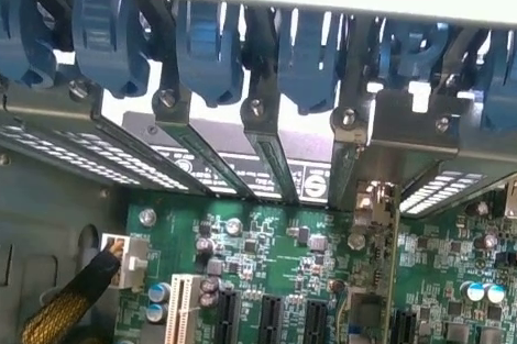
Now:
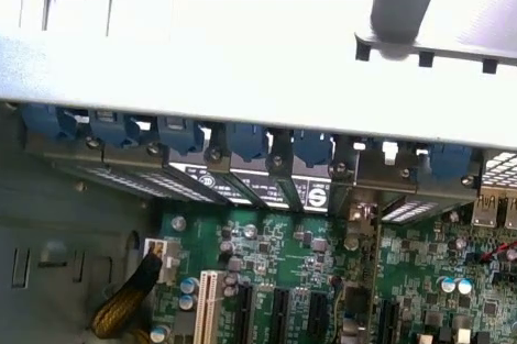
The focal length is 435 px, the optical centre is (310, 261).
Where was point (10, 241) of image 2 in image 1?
out of view
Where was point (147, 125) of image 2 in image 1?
[69, 57]
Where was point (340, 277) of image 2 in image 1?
[343, 282]
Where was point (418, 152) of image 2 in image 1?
[460, 95]
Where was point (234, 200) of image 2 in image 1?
[216, 189]
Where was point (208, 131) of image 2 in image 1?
[157, 65]
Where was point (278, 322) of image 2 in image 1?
[268, 337]
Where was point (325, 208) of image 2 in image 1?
[324, 198]
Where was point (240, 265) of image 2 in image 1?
[221, 267]
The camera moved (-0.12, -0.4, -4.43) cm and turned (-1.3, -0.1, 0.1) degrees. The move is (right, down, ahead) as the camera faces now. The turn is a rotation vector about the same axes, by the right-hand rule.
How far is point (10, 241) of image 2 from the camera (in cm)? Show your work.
Same point in image 1: out of view, so can't triangulate
Depth ≈ 14.4 cm
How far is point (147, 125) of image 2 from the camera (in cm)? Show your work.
Same point in image 1: (69, 57)
Lens distortion: small
With the camera's turn undone = (69, 57) rotated by (1.3, 0.1, -0.1) degrees = (67, 45)
Parallax in x = 67 - 147 = -80 px
Pixels from centre = 67 - 310 = -243 px
Depth = (focal length · move right - pixels from centre · move ahead) / parallax = (435 · (-0.12) - (-243) · (-4.43)) / (-80) = (-52.2 - 1076.49) / (-80) = -1128.69 / (-80) = 14.1 cm
